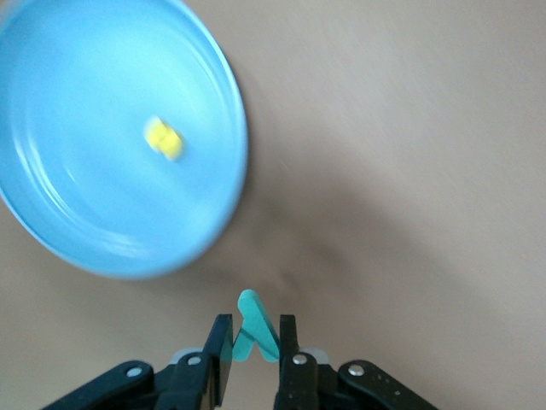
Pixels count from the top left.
What's the length of the vector from the blue plate at 213,184 to pixel 308,365 (millimetres)? Answer: 144 mm
Pixel 60,250 — depth (millimetres)? Answer: 246 mm
Please compute the straight-line distance between pixel 245,199 and pixel 368,317. Answer in millimetres. Answer: 125 mm
Distance of the blue plate at 213,184 from camera < 100 mm? Answer: No
Estimate the distance that separates pixel 347,172 and pixel 60,250. Answer in millimetres. Answer: 218 mm
Estimate depth: pixel 498,307. Answer in millimetres. Answer: 226 mm
Distance of pixel 84,317 relative to pixel 498,307 (millimetres)? Answer: 329 mm
Which is nearer to the camera, would you say: pixel 245,199 or pixel 84,317? Answer: Pixel 245,199
